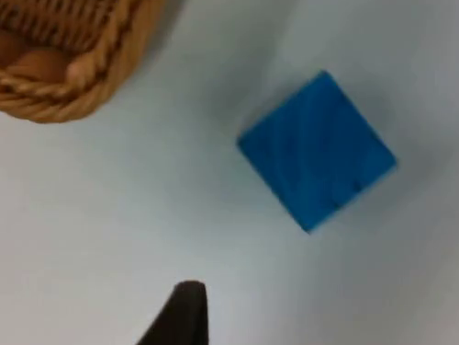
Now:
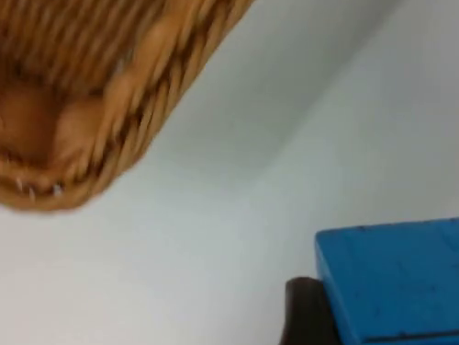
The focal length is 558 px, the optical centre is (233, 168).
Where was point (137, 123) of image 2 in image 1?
[129, 35]
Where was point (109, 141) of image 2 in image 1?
[109, 51]
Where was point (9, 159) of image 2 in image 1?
[32, 82]
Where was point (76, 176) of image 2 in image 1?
[86, 84]
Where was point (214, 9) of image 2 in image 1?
out of view
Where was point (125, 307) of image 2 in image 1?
[150, 236]
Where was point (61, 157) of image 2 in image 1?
[73, 76]
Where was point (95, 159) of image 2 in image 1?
[101, 67]
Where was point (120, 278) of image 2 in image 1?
[141, 210]
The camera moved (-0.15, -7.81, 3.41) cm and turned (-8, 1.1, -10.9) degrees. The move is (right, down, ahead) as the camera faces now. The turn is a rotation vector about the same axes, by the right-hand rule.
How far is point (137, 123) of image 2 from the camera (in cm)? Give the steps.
In image 1: (129, 35)
Lens distortion: small
Without the rotation = (129, 35) rotated by (8, -1.1, 10.9) degrees = (149, -71)
Parallax in y = -71 - 123 = -194 px
Pixels from centre = -71 - 168 = -239 px
Depth = (focal length × move down - pixels from centre × move ahead) / parallax = (558 × (-7.81) - (-239) × 3.41) / (-194) = (-4357.98 - (-814.99)) / (-194) = -3542.99 / (-194) = 18.3 cm
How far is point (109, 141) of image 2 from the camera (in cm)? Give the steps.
In image 1: (109, 51)
Lens distortion: small
Without the rotation = (109, 51) rotated by (8, -1.1, 10.9) degrees = (125, -57)
Parallax in y = -57 - 141 = -198 px
Pixels from centre = -57 - 168 = -225 px
Depth = (focal length × move down - pixels from centre × move ahead) / parallax = (558 × (-7.81) - (-225) × 3.41) / (-198) = (-4357.98 - (-767.25)) / (-198) = -3590.73 / (-198) = 18.1 cm
